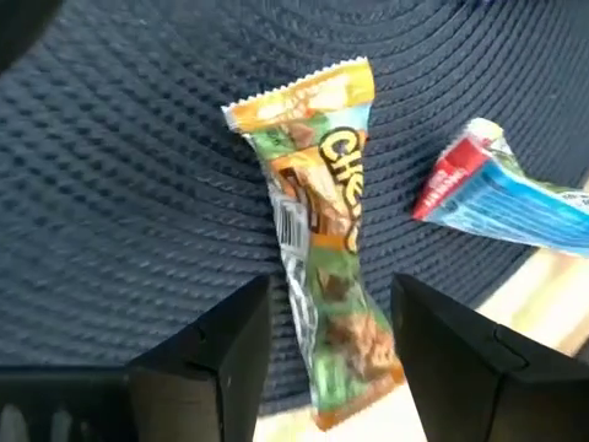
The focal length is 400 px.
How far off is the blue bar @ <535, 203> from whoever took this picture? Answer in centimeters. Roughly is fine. Roughly 14 centimeters.
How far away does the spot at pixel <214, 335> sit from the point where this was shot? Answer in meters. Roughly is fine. Roughly 0.07 meters.
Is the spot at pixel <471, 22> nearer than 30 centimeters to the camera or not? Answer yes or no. Yes.
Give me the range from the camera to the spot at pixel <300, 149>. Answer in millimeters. Roughly 100 millimeters.
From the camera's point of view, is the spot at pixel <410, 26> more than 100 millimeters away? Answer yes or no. Yes.
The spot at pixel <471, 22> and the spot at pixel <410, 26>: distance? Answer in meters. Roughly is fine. Roughly 0.03 meters.
